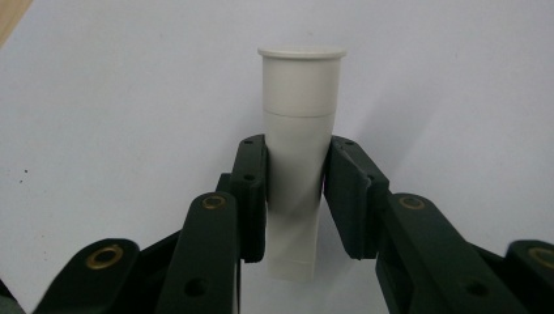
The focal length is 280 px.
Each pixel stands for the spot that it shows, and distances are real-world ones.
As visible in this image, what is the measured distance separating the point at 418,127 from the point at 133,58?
19.5 cm

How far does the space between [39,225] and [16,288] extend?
4.3cm

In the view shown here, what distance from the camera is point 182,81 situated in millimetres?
190

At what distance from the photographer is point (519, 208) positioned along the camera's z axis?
0.133 metres

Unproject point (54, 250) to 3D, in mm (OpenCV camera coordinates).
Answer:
(-153, 64, 192)

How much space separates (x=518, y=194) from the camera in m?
0.134

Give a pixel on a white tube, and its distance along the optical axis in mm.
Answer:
(297,162), 97 mm

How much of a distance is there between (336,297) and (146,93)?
17.5 centimetres

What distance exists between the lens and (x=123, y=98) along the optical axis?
20.0 centimetres

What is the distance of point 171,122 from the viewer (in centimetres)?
18.7

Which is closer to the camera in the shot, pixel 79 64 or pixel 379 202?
pixel 379 202

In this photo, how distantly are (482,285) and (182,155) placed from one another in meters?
0.165

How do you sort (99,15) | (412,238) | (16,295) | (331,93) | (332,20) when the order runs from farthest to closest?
1. (99,15)
2. (16,295)
3. (332,20)
4. (331,93)
5. (412,238)

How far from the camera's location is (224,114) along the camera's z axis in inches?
7.04

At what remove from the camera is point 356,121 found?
0.158 m

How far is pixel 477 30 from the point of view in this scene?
5.93 inches

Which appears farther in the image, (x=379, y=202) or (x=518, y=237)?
(x=518, y=237)

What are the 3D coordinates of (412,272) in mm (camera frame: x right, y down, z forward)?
(28, 24, 59)
